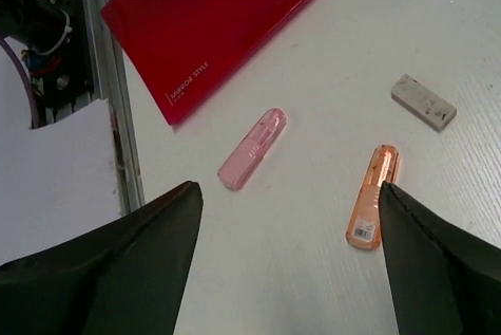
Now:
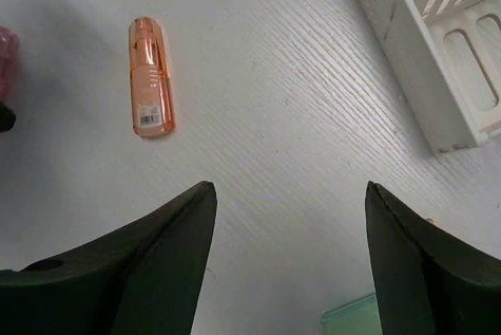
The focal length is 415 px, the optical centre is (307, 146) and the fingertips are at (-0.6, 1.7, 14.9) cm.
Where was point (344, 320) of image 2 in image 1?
out of view
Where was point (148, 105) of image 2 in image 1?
[366, 221]
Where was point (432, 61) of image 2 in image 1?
out of view
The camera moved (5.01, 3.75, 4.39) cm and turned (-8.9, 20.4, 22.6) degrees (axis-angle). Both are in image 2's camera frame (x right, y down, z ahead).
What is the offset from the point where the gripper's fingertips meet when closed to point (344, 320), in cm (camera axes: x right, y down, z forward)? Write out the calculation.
Match in image 1: out of view, so can't triangulate
Estimated depth ≈ 26.5 cm
Right of the camera = (x - centre x) · depth / focal length = (344 - 307) · 26.5 / 415 = 2.4 cm
Down from the camera = (y - centre y) · depth / focal length = (320 - 146) · 26.5 / 415 = 11.1 cm
Offset = (right, down, depth) - fingertips = (2.4, 11.1, 26.5) - (-0.6, 1.7, 14.9) = (3.0, 9.4, 11.6) cm
If I closed now, would that point be between the fingertips? no
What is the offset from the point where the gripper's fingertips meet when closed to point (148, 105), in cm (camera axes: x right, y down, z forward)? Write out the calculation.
Match in image 1: (366, 221)
Lens distortion: small
With the camera's turn undone = (366, 221) rotated by (8.9, -20.4, -22.6) degrees = (232, 158)
Shift in x = 232 - 148 = 84 px
Pixels from centre = 232 - 307 = -75 px
Depth = (focal length · move right - pixels from centre · move ahead) / shift = (415 · 5.01 - (-75) · 4.39) / 84 = (2079.15 - (-329.25)) / 84 = 2408.4 / 84 = 28.7 cm
Right of the camera = (x - centre x) · depth / focal length = (148 - 307) · 28.7 / 415 = -11.0 cm
Down from the camera = (y - centre y) · depth / focal length = (105 - 146) · 28.7 / 415 = -2.8 cm
Offset = (right, down, depth) - fingertips = (-11.0, -2.8, 28.7) - (-0.6, 1.7, 14.9) = (-10.4, -4.5, 13.8) cm
If I closed now, would that point be between the fingertips? no
